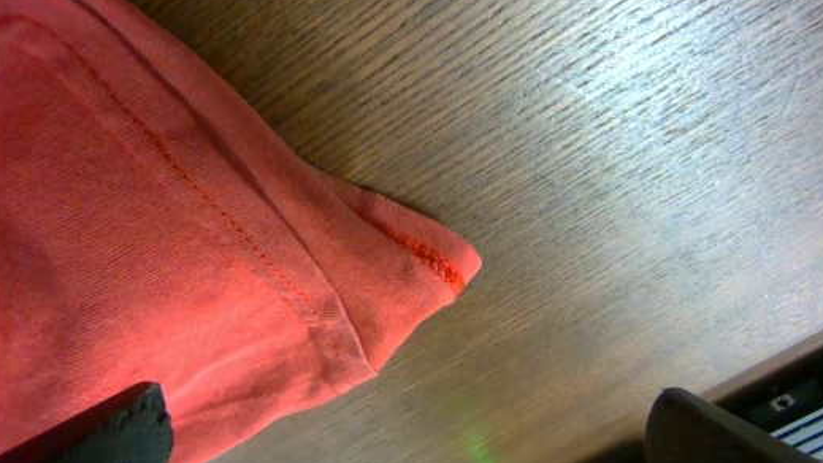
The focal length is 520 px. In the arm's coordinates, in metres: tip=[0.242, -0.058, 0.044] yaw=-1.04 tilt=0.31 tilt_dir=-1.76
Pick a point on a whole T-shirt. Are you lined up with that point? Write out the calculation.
Whole T-shirt: at (135, 249)
Spot straight below the gripper: (364, 248)
Error right in the image ≈ -0.055 m
Error up in the image ≈ 0.005 m
Image right, in the arm's axes = (cos(yaw), sin(yaw)) = (cos(-1.04), sin(-1.04)) = (0.506, -0.862)
Image up, in the arm's axes = (-sin(yaw), cos(yaw)) = (0.862, 0.506)
Move = error right × image right + error up × image up = -0.055 × (0.506, -0.862) + 0.005 × (0.862, 0.506) = (-0.024, 0.050) m
Target = tip + move = (0.242, -0.058) + (-0.024, 0.050) = (0.218, -0.008) m
Length of the move = √((-0.024)² + 0.050²) = 0.055 m
Lined up (within 0.02 m)? 0.055 ≥ 0.02, so no
